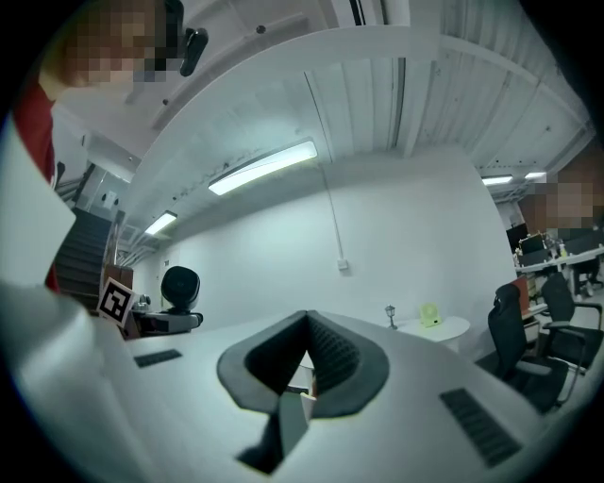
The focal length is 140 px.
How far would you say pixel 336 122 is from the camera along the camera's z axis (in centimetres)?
119.4

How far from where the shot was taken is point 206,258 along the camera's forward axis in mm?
2038

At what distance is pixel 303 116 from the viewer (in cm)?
112.1

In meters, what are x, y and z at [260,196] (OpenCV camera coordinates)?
(-0.653, -0.628, 1.958)

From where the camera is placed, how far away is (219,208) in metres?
2.25

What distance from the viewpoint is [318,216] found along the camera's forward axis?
1557 mm

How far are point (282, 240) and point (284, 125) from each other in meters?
1.23

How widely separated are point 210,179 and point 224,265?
1239mm

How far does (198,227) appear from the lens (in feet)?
7.72

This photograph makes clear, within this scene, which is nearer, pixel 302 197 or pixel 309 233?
pixel 309 233

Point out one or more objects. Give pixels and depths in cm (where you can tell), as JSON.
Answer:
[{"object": "hair dryer", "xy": [179, 282], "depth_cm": 18.7}, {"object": "point", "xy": [307, 317]}]

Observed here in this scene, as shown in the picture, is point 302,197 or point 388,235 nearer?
point 388,235

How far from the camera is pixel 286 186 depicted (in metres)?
1.84

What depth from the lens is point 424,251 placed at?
1.10m

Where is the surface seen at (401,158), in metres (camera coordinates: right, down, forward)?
(1.177, -1.005, 1.404)

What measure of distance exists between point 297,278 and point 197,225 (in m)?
2.33

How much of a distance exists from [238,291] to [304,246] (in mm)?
1028

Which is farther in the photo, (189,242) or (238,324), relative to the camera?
(189,242)
